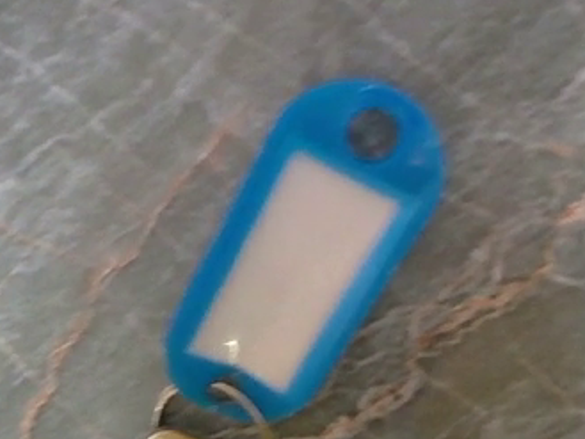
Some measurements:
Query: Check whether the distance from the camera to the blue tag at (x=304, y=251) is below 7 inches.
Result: yep
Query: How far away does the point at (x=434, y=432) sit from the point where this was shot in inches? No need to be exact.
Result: roughly 4 inches
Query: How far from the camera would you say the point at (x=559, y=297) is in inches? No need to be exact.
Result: roughly 3 inches
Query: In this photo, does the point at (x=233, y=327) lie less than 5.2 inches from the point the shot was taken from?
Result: yep
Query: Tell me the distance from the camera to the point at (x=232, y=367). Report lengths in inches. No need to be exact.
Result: roughly 4 inches
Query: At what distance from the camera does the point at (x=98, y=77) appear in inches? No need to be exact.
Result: roughly 4 inches
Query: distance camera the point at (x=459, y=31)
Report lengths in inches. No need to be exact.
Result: roughly 3 inches
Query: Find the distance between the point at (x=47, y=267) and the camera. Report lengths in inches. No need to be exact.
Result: roughly 4 inches
